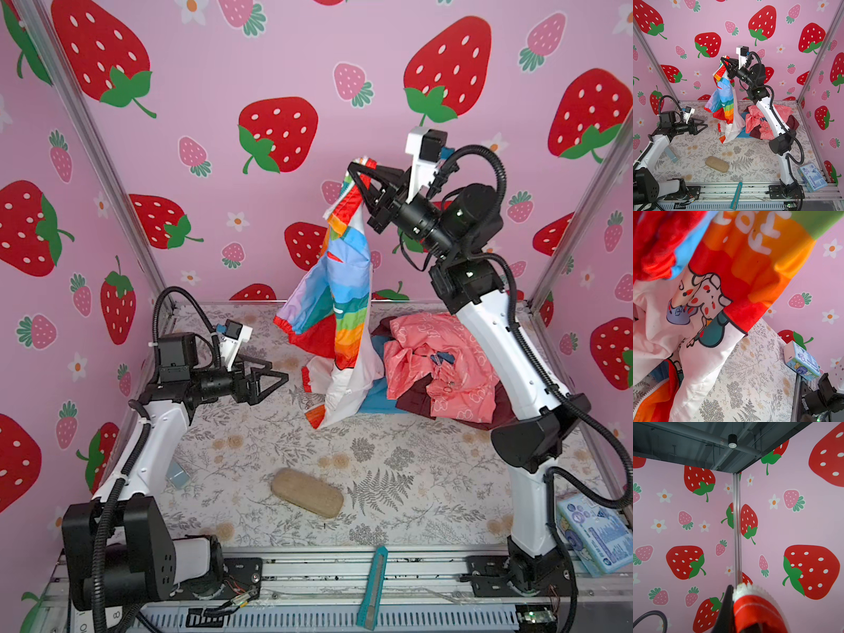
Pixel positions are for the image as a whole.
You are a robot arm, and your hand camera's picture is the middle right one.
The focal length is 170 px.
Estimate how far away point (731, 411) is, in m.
0.40
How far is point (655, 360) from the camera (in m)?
0.28
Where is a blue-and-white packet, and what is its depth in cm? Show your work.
Location: (801, 360)
Edge pixels: (794, 371), (808, 353)
Size in the image = sqrt((808 - 794)**2 + (371 - 353)**2) = 23 px
Real size ~ 9.3 cm
Depth = focal length * real size / size in the image = 170 * 9.3 / 23 = 68.7 cm
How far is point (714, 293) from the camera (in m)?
0.22
